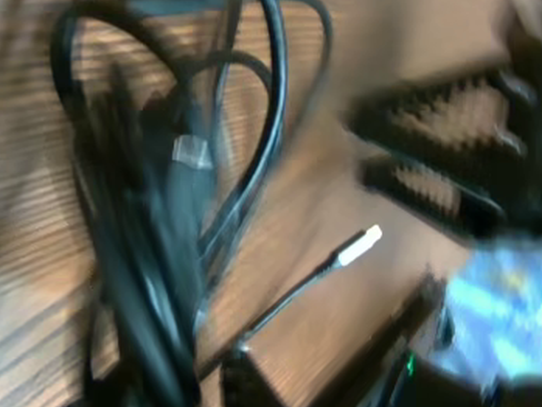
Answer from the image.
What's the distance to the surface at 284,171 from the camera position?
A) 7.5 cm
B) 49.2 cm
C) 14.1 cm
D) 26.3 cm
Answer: D)
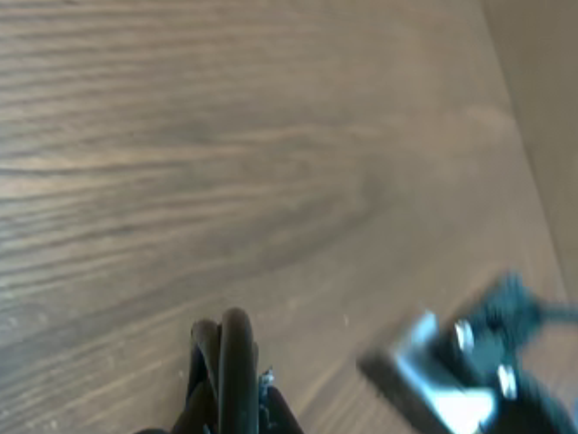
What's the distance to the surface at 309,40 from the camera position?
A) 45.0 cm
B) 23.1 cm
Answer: A)
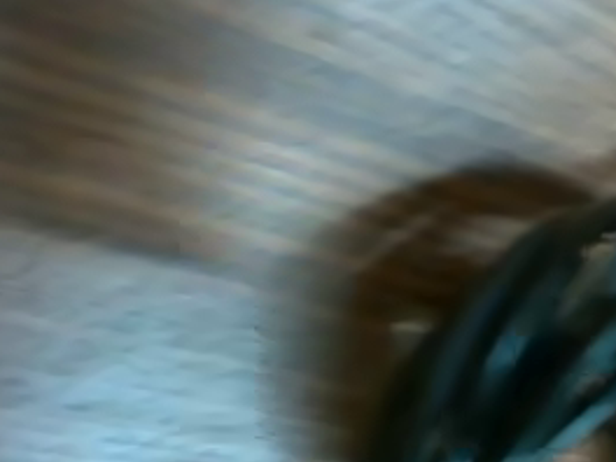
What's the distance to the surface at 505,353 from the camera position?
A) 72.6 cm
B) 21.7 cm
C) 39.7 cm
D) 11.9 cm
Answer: D)
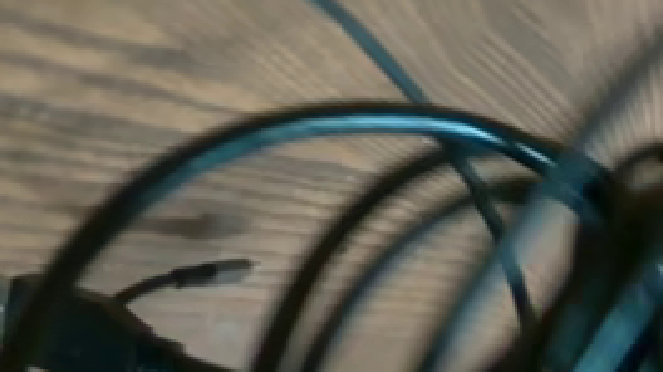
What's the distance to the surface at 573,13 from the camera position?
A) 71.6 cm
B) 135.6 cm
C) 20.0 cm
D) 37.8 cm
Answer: D)
